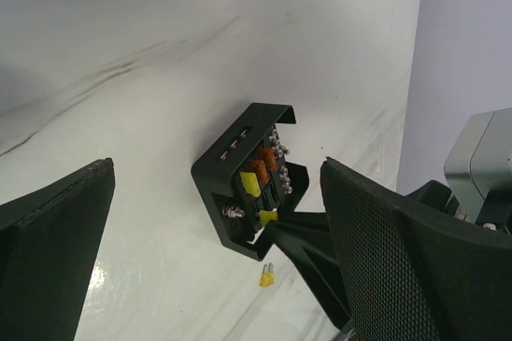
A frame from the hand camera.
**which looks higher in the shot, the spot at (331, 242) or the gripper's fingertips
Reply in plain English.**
In the shot, the gripper's fingertips appear higher than the spot at (331, 242).

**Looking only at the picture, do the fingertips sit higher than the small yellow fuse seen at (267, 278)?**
Yes.

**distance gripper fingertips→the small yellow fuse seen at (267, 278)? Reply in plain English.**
It's 23.4 cm.

